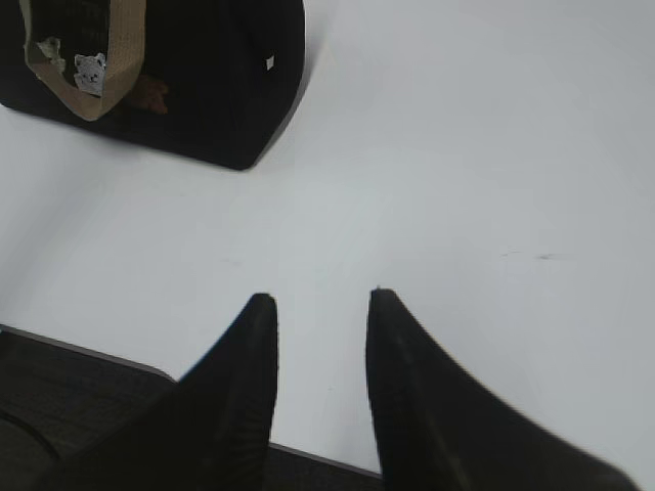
[request] For this image, determine the depth of the spot at pixel column 242, row 280. A rough figure will do. Say it as you would aloud.
[reply] thirty-six centimetres
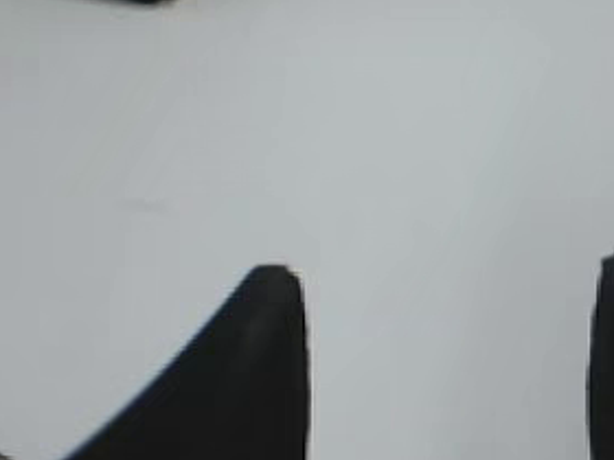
[request] For this image, determine the depth of the spot at pixel column 292, row 58. A rough figure will do. Say it as you would aloud.
[reply] forty centimetres
